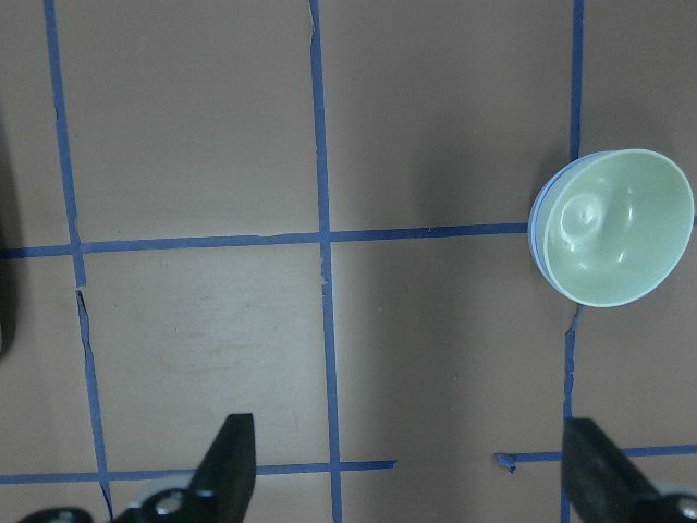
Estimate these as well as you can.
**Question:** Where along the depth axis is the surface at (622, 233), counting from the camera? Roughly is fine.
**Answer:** about 19 inches

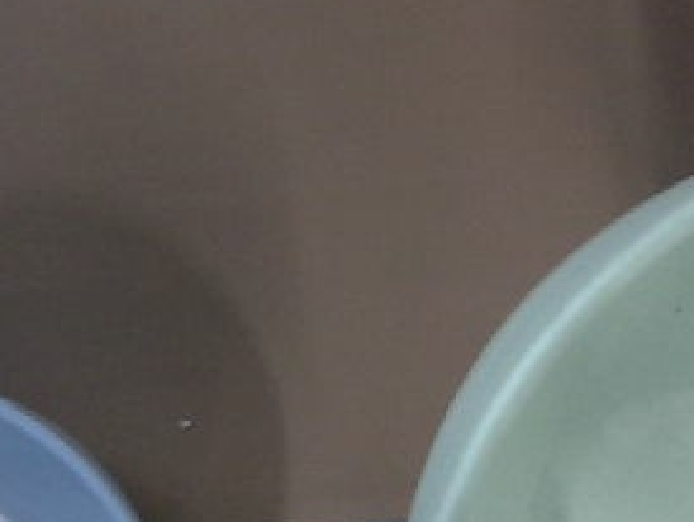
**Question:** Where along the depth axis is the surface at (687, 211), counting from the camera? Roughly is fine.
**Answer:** about 6 inches

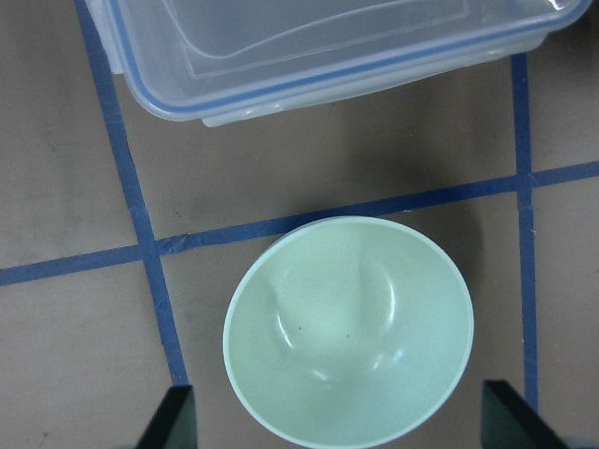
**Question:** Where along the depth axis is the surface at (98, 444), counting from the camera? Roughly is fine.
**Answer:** about 12 inches

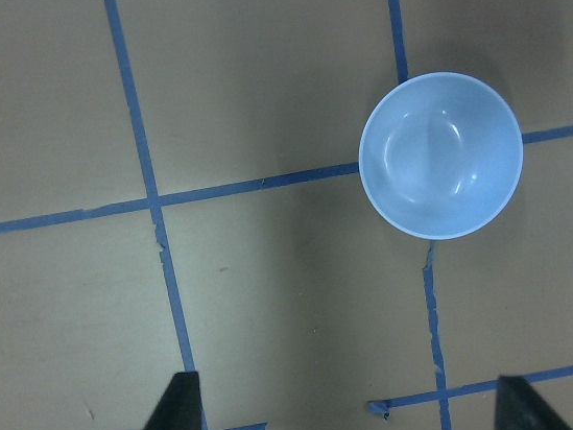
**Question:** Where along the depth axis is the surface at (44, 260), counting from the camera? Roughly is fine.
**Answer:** about 18 inches

